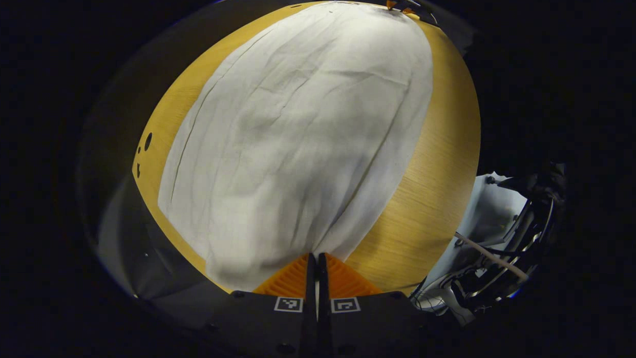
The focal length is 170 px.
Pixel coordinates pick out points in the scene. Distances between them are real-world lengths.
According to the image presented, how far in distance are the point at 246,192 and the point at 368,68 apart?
19.6cm

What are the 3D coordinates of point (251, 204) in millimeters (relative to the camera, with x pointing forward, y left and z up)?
(145, 63, -27)

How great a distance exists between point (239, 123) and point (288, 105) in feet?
0.20

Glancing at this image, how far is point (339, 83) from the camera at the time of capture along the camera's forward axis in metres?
0.14

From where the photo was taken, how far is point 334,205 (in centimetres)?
13.3

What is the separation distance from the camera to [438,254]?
110 mm

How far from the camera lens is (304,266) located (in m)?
0.11

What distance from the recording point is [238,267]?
14.2 cm

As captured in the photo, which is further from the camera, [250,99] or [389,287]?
[250,99]

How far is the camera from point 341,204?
13.2 cm

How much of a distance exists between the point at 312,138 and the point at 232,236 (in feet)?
0.46

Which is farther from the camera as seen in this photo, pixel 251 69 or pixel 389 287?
pixel 251 69

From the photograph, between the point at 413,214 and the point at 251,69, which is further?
the point at 251,69

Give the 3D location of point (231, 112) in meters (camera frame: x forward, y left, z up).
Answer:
(0.167, 0.107, 0.093)

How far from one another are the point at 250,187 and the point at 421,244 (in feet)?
0.56

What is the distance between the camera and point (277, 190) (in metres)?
0.14

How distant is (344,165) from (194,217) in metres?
0.20

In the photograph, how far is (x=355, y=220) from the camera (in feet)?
0.43

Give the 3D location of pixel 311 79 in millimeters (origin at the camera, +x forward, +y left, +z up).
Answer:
(146, 7, 122)

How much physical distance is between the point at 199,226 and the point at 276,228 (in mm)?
119

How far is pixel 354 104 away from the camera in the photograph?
0.13m
